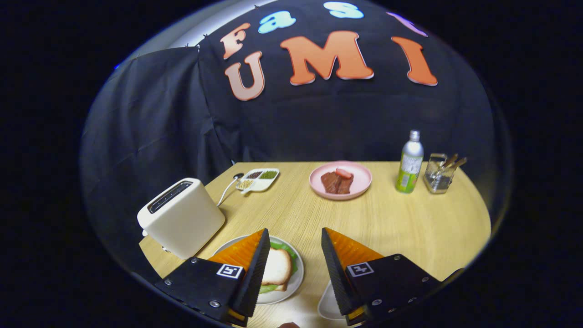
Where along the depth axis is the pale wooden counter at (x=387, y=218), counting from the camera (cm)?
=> The pale wooden counter at (x=387, y=218) appears at a camera distance of 28.5 centimetres.
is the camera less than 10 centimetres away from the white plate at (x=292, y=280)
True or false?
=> false
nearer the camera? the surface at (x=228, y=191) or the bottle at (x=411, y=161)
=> Of the surface at (x=228, y=191) and the bottle at (x=411, y=161), the camera is closer to the bottle at (x=411, y=161).
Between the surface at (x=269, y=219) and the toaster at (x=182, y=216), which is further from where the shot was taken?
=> Comparing the toaster at (x=182, y=216) with the surface at (x=269, y=219), the object at greater depth is the surface at (x=269, y=219).
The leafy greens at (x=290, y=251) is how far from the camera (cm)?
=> The distance from the camera to the leafy greens at (x=290, y=251) is 25.5 centimetres.
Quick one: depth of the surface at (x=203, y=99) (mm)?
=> The camera sees the surface at (x=203, y=99) at a depth of 844 millimetres.
